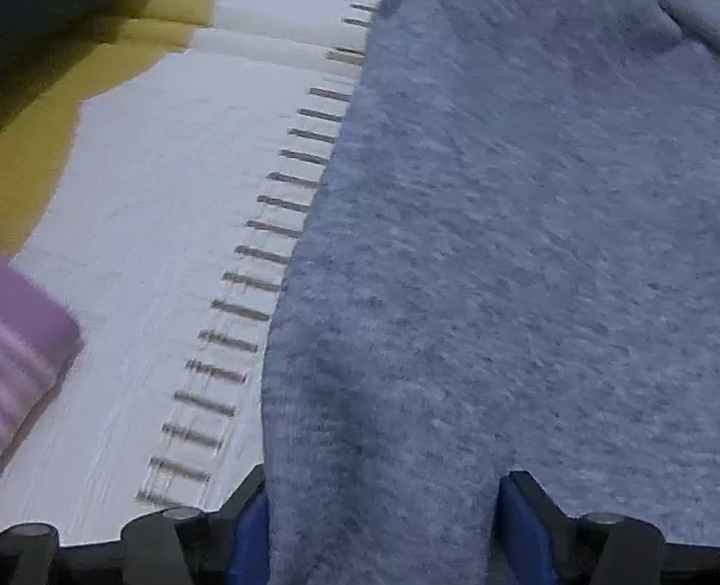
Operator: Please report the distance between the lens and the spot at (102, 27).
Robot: roughly 11.2 inches
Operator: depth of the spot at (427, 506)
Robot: roughly 5.4 inches
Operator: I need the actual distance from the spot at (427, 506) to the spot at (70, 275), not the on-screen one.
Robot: roughly 6.0 inches
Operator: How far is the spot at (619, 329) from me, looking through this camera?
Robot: roughly 7.2 inches
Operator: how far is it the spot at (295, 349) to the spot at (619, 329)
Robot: roughly 3.7 inches
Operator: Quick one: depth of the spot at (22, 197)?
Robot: roughly 9.5 inches
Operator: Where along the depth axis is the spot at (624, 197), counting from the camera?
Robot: roughly 8.2 inches
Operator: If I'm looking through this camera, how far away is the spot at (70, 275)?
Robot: roughly 8.8 inches
